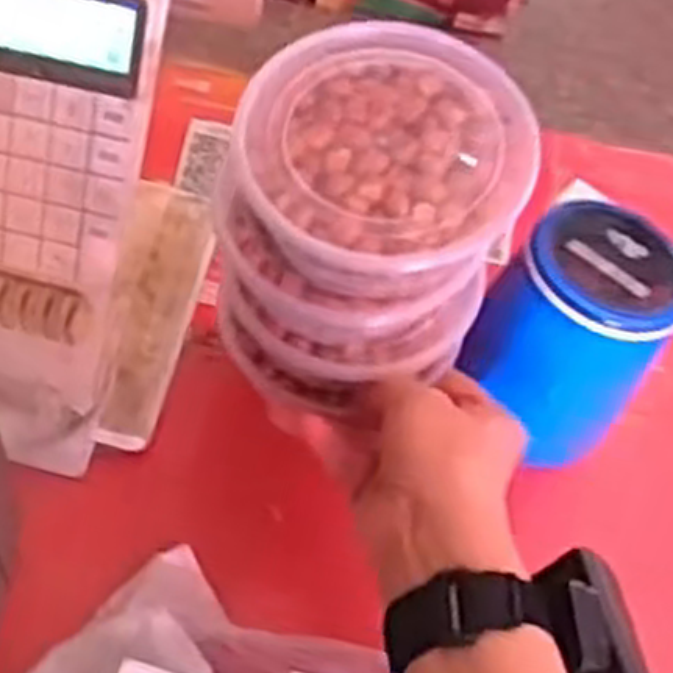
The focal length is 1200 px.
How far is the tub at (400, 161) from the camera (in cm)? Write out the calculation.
Edges: (223, 163), (539, 163)
True size ≈ 12.3 cm
Size in the image = 539 − 223 = 316 px
Depth = focal length × true size / size in the image = 1200 × 12.3 / 316 = 46.7 cm
